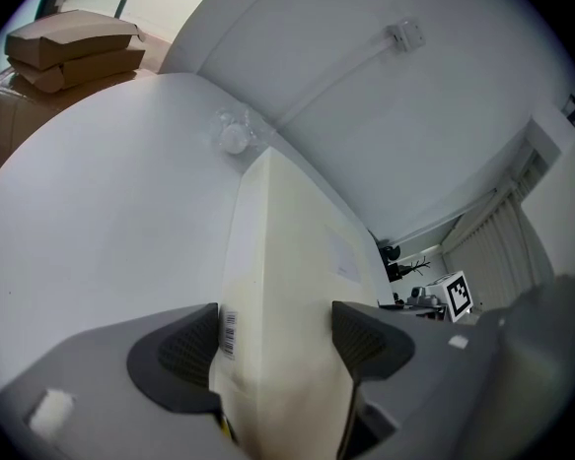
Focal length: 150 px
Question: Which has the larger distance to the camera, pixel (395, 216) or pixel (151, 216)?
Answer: pixel (395, 216)

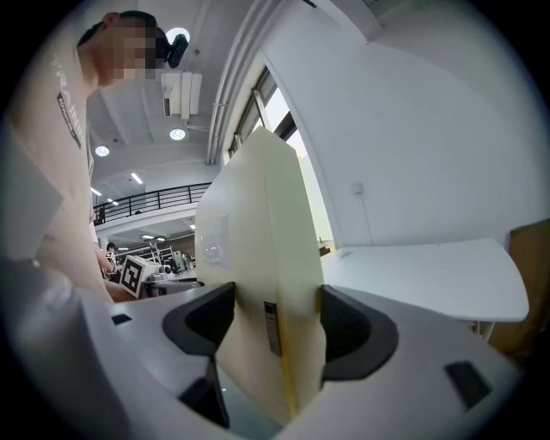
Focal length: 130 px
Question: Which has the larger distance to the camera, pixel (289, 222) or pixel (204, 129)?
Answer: pixel (204, 129)

